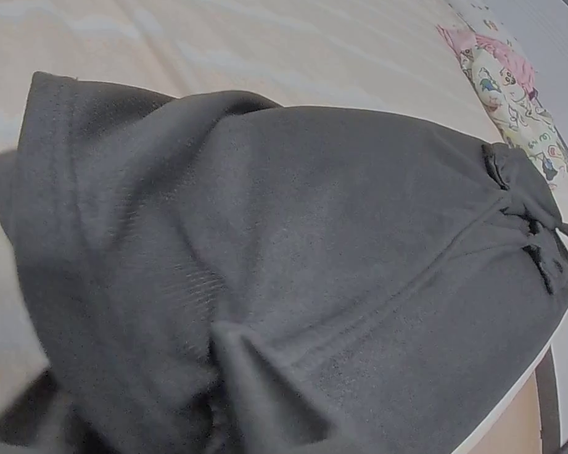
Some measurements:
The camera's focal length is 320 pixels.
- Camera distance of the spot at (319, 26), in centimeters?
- 28.0 cm
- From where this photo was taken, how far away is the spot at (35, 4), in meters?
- 0.109 m
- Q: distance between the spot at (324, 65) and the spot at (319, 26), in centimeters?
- 7.0 cm
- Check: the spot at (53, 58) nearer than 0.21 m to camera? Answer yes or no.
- yes
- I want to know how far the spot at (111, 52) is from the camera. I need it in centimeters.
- 12.8 cm
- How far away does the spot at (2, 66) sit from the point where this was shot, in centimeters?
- 8.9 cm
